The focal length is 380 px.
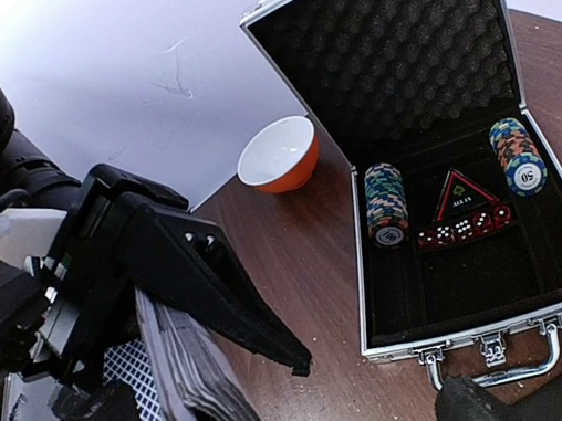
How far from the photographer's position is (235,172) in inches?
25.07

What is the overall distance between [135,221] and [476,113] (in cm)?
34.7

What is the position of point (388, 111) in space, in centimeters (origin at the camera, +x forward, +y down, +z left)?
(35.4, -9.9, -10.7)

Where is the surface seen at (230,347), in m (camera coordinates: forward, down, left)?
(0.403, 0.155, 0.057)

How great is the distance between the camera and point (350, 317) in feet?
1.129

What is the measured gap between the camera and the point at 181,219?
13.4 cm

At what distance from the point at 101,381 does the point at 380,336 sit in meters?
0.215

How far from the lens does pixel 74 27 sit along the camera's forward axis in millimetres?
455

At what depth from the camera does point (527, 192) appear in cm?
29.2

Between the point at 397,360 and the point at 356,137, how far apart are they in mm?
222

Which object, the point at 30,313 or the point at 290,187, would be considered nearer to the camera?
the point at 30,313

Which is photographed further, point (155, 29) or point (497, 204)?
point (155, 29)

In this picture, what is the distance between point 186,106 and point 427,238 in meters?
0.438

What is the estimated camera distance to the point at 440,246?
31.3cm

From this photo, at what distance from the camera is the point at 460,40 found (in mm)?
281

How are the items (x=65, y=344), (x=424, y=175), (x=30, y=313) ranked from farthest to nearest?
(x=424, y=175)
(x=65, y=344)
(x=30, y=313)

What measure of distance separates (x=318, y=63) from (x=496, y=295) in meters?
0.248

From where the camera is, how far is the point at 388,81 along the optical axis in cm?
32.4

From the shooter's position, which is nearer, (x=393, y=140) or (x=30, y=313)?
(x=30, y=313)

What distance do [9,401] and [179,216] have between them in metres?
0.857

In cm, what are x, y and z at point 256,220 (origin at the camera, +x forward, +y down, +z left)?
(50.7, 1.3, 3.4)

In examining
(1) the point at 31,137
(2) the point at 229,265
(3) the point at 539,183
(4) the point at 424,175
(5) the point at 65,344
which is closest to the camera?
(5) the point at 65,344

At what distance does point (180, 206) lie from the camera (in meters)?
0.166
